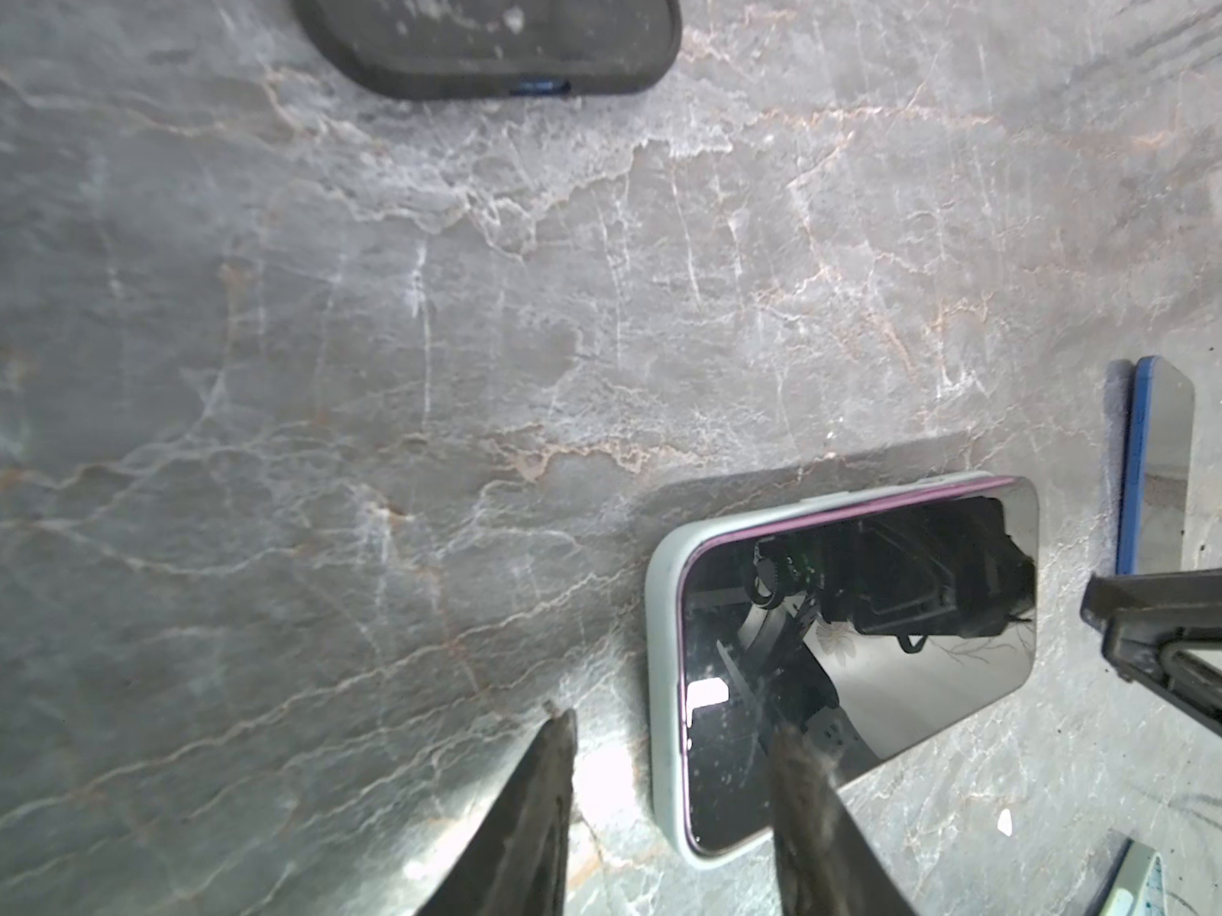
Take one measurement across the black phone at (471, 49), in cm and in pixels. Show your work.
Physical size ≈ 6.9 cm
Opposite edges: (319, 49), (677, 49)
Apparent size = 677 - 319 = 358 px
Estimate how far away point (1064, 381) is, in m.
0.237
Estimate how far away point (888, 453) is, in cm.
16.8
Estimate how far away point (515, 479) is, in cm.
10.3
